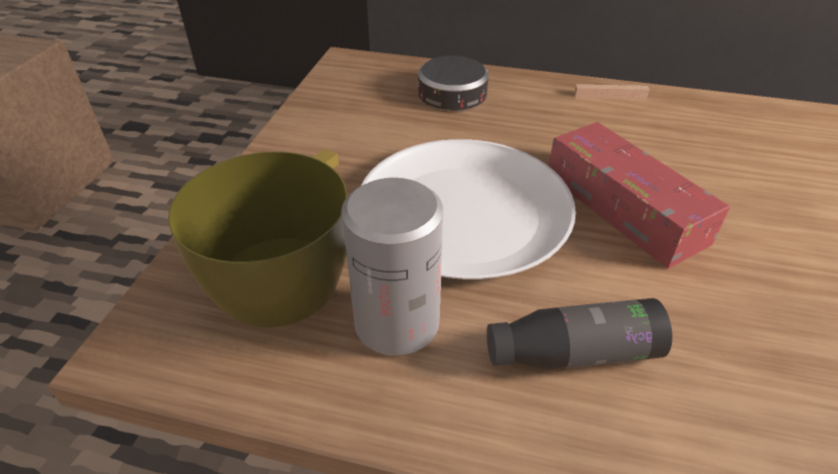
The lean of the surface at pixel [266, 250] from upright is 90°.
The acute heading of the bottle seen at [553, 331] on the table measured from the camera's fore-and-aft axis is 83°.
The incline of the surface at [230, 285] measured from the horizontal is 86°.
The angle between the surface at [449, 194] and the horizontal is 0°.
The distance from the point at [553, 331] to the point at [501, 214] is 6.9 in.
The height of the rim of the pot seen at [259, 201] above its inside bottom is 3.3 in.
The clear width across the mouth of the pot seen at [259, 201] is 5.0 in.
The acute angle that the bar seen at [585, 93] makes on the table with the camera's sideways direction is 2°.
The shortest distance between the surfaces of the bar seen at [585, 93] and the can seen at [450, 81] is 4.3 in.
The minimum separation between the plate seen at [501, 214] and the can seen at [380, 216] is 0.5 in.
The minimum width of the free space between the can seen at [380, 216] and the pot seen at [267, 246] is 0.5 in.
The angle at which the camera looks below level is 43°.
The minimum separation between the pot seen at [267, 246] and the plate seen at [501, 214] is 1.0 in.
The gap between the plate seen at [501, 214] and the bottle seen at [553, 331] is 2.0 in.
